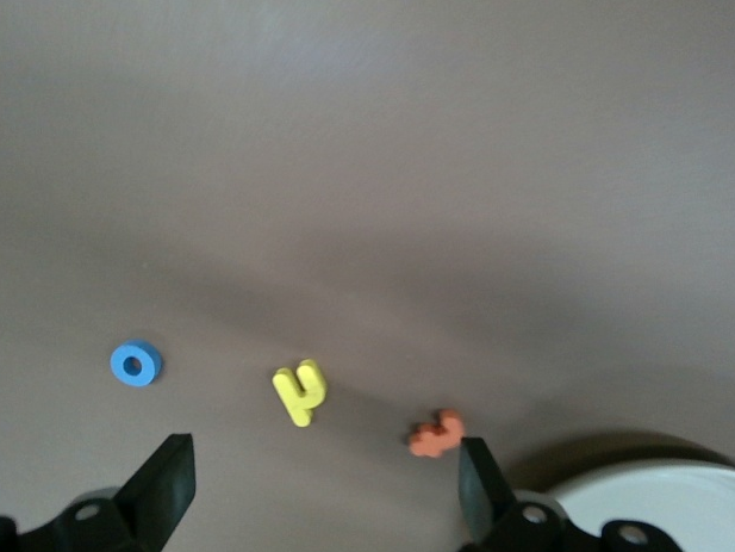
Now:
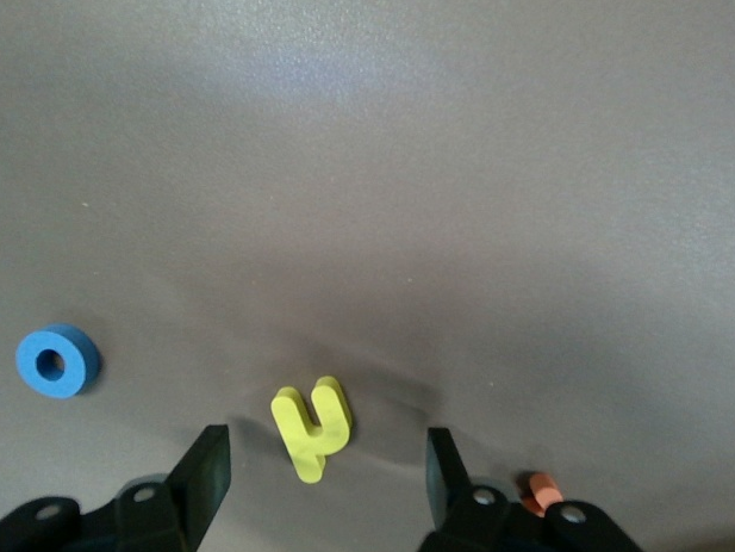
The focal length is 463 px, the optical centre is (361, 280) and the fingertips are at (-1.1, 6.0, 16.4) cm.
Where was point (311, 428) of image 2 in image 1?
[300, 392]
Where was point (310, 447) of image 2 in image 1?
[299, 404]
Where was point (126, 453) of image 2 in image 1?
[184, 417]
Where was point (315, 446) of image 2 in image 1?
[302, 403]
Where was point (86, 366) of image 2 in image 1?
[154, 365]
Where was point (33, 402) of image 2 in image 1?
[123, 390]
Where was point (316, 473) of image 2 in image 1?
[305, 420]
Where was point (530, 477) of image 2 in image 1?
[440, 411]
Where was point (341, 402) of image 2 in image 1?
[317, 375]
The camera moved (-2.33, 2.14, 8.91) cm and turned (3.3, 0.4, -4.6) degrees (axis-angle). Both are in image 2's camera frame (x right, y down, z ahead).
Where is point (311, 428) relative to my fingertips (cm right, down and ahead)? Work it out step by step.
Same point in image 1: (300, 392)
Lens distortion: small
With the camera's turn undone = (300, 392) rotated by (-3.3, -0.4, 4.6) degrees = (286, 415)
Shift in x = 286 - 311 = -25 px
Pixels from centre = 286 - 361 = -75 px
Depth = (focal length * move right - pixels from centre * move ahead) / shift = (463 * (-2.33) - (-75) * 8.91) / (-25) = (-1078.79 - (-668.25)) / (-25) = -410.54 / (-25) = 16.4 cm
Right of the camera = (x - centre x) * depth / focal length = (311 - 361) * 16.4 / 463 = -1.8 cm
Down from the camera = (y - centre y) * depth / focal length = (428 - 280) * 16.4 / 463 = 5.2 cm
Offset = (right, down, depth) - fingertips = (-1.8, 5.2, 16.4) - (-1.1, 6.0, 16.4) = (-0.7, -0.8, 0.0) cm
Between the fingers? yes
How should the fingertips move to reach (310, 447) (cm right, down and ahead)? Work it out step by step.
Same point in image 1: (299, 404)
Lens distortion: small
With the camera's turn undone = (299, 404) rotated by (-3.3, -0.4, 4.6) degrees = (284, 428)
Shift in x = 284 - 310 = -26 px
Pixels from centre = 284 - 361 = -77 px
Depth = (focal length * move right - pixels from centre * move ahead) / shift = (463 * (-2.33) - (-77) * 8.91) / (-26) = (-1078.79 - (-686.07)) / (-26) = -392.72 / (-26) = 15.1 cm
Right of the camera = (x - centre x) * depth / focal length = (310 - 361) * 15.1 / 463 = -1.7 cm
Down from the camera = (y - centre y) * depth / focal length = (447 - 280) * 15.1 / 463 = 5.4 cm
Offset = (right, down, depth) - fingertips = (-1.7, 5.4, 15.1) - (-1.1, 6.0, 16.4) = (-0.6, -0.6, -1.3) cm
Between the fingers? yes
